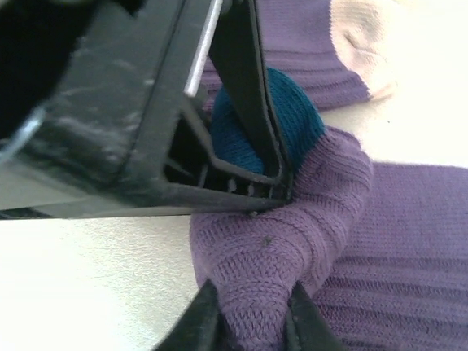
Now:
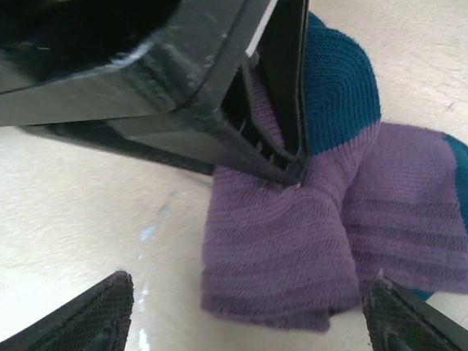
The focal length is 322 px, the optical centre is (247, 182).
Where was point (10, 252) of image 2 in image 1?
[79, 262]
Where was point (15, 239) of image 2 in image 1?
[85, 247]
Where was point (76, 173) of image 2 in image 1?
hidden
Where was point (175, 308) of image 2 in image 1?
hidden
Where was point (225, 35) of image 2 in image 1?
on the gripper
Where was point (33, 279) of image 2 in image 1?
[104, 294]
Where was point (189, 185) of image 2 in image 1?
hidden
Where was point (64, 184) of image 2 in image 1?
hidden
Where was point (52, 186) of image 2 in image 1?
hidden
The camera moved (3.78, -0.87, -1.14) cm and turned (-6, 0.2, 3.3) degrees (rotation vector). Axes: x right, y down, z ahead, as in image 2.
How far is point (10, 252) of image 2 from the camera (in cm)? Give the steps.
Same point in image 1: (79, 262)
Lens distortion: small
Without the rotation = (79, 262) rotated by (6, -0.2, -3.3) degrees = (85, 236)
Parallax in x = 85 - 10 = 75 px
Pixels from centre = 85 - 247 = -162 px
Depth = (focal length × move right - pixels from centre × move ahead) / parallax = (322 × 3.78 - (-162) × (-1.14)) / 75 = (1217.16 - 184.68) / 75 = 1032.48 / 75 = 13.8 cm
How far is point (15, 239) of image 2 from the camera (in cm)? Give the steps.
Same point in image 1: (85, 247)
Lens distortion: small
Without the rotation = (85, 247) rotated by (6, -0.2, -3.3) degrees = (89, 222)
Parallax in x = 89 - 15 = 74 px
Pixels from centre = 89 - 247 = -158 px
Depth = (focal length × move right - pixels from centre × move ahead) / parallax = (322 × 3.78 - (-158) × (-1.14)) / 74 = (1217.16 - 180.12) / 74 = 1037.04 / 74 = 14.0 cm
